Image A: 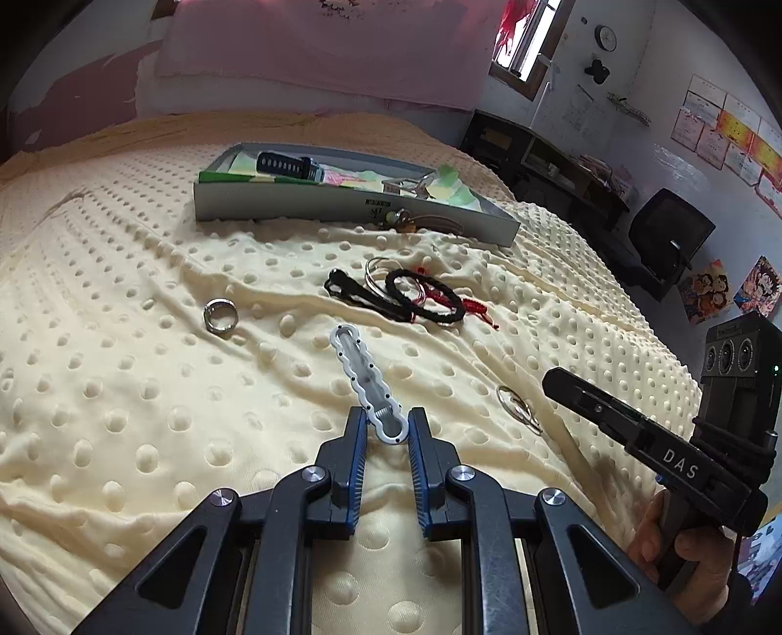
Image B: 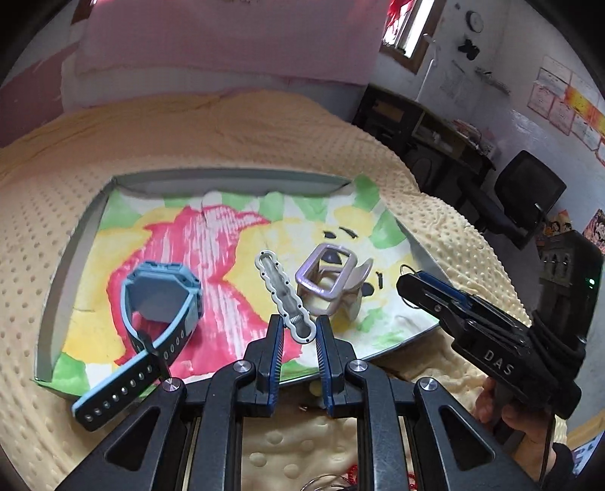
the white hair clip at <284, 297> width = 0.5 inches
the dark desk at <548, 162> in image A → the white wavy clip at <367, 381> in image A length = 54.8 inches
